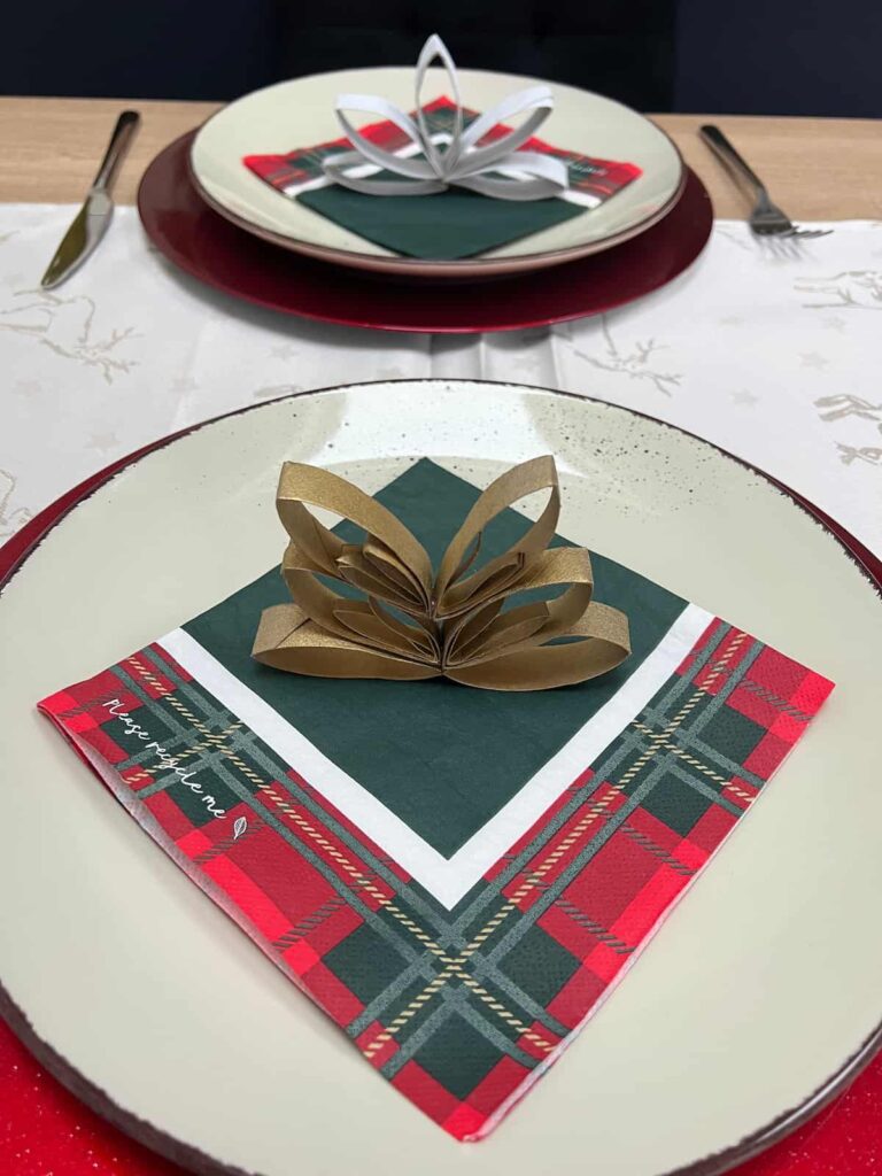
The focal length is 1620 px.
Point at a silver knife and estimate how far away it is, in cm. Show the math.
Pixel: (92, 207)
Endpoints: (52, 287), (137, 110)
Size in the image = √((137 − 52)² + (287 − 110)²) = 196 px
True size ≈ 10.2 cm
Depth = focal length × true size / size in the image = 1620 × 10.2 / 196 = 84.3 cm
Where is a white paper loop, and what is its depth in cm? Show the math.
Pixel: (457, 155)
Endpoints: (331, 155), (566, 164)
Size in the image = √((566 − 331)² + (164 − 155)²) = 235 px
True size ≈ 12.3 cm
Depth = focal length × true size / size in the image = 1620 × 12.3 / 235 = 84.8 cm
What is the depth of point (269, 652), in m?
0.591
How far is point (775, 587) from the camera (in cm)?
62.2
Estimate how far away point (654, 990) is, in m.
0.524
